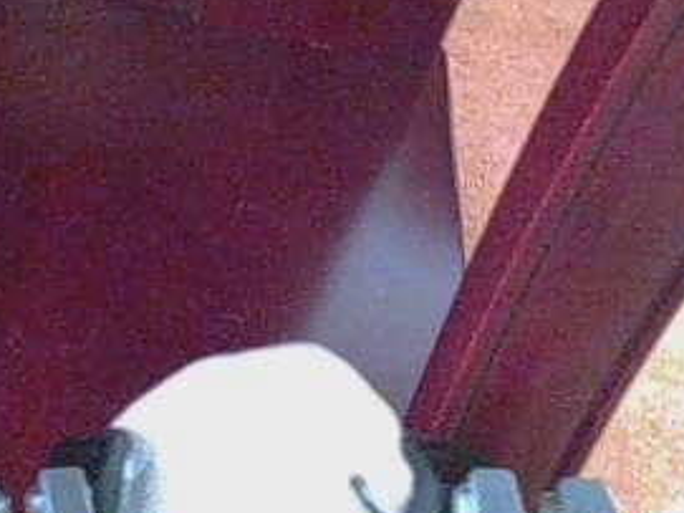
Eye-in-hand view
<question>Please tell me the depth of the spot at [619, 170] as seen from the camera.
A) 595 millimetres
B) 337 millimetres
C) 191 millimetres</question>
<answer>B</answer>
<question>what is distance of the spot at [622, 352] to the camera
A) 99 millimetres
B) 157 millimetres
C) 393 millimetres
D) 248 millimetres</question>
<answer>C</answer>
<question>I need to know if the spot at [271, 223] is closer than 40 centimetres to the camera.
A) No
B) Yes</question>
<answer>A</answer>
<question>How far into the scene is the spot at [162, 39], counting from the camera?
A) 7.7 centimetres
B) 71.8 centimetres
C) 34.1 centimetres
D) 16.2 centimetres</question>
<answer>B</answer>
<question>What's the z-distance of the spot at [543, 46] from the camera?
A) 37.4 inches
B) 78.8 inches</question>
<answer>A</answer>
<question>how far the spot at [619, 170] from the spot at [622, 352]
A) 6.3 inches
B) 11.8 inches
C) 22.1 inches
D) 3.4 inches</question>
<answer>D</answer>
